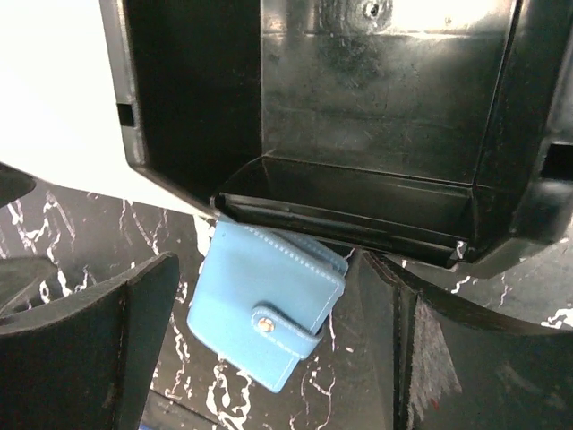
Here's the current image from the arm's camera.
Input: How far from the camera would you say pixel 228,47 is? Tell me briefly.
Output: Roughly 5.5 inches.
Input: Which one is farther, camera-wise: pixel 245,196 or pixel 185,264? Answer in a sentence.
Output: Pixel 185,264 is more distant.
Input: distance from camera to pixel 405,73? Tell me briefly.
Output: 5.6 inches.
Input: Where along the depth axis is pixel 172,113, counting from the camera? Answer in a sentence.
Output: Its depth is about 4.7 inches.
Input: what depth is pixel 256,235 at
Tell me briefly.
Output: 7.0 inches or so.
